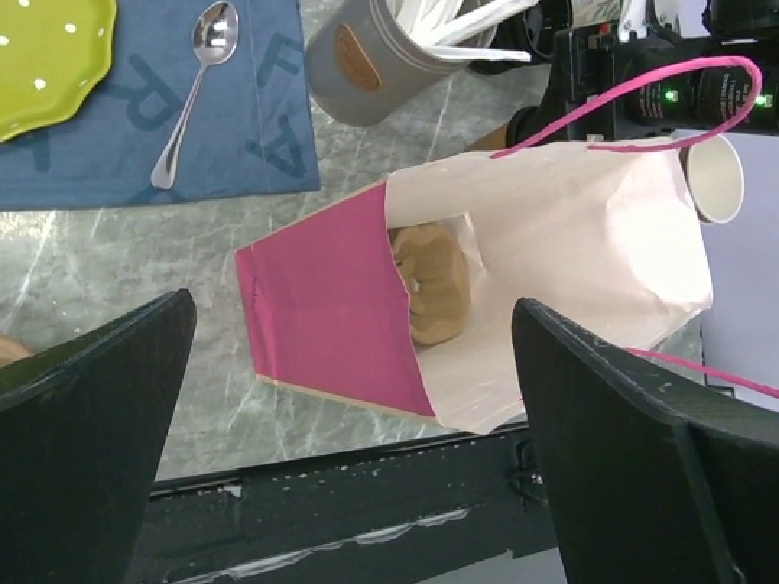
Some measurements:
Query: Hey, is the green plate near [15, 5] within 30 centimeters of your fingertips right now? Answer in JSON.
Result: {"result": false}
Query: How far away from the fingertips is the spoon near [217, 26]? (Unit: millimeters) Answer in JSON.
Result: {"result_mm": 408}
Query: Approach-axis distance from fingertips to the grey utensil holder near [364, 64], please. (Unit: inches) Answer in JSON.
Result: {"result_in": 12.3}
